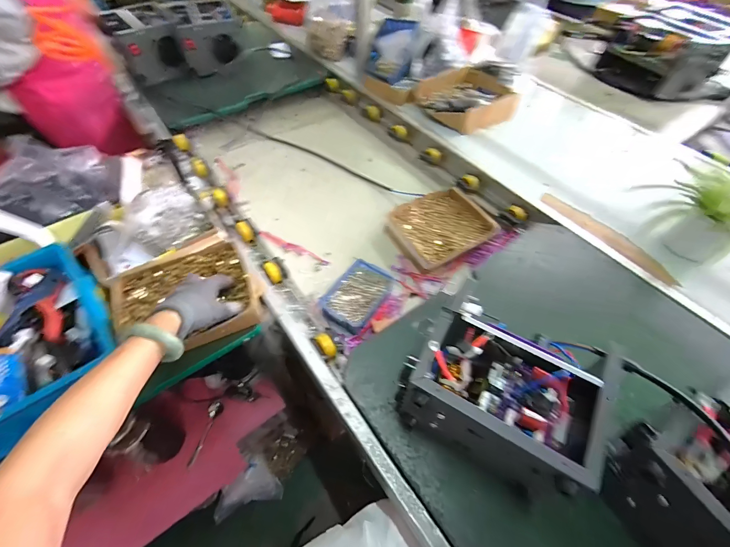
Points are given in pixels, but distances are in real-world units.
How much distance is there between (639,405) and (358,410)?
403 mm

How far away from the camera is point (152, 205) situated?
630mm

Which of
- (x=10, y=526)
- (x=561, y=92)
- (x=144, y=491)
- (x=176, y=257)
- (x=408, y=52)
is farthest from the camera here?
(x=561, y=92)

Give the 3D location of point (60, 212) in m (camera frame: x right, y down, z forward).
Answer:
(-0.572, -0.114, 0.625)

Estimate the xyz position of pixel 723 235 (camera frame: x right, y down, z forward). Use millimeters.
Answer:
(670, -71, 621)

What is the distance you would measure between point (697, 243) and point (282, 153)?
103.5 cm

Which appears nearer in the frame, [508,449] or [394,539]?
[508,449]

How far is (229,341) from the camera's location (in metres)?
0.581

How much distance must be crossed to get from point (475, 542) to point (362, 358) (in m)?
0.291

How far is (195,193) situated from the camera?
764mm

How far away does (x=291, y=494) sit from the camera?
3.572 ft

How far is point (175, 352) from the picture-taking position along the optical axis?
43.8 centimetres

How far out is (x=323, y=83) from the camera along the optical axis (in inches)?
45.36

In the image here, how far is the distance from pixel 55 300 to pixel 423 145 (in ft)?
2.972

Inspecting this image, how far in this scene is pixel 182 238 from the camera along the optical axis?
0.652 metres

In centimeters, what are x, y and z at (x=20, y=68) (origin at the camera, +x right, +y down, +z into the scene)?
(-85.0, -50.6, 82.1)

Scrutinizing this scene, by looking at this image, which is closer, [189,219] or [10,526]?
[10,526]

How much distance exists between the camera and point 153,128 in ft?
2.697

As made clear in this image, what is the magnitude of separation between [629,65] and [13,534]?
1755mm

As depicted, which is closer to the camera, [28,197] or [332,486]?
[28,197]

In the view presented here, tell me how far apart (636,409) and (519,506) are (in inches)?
8.57

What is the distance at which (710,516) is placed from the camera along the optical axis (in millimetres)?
313

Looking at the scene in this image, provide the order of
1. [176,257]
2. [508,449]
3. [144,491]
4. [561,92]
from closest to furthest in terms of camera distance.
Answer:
1. [508,449]
2. [176,257]
3. [144,491]
4. [561,92]
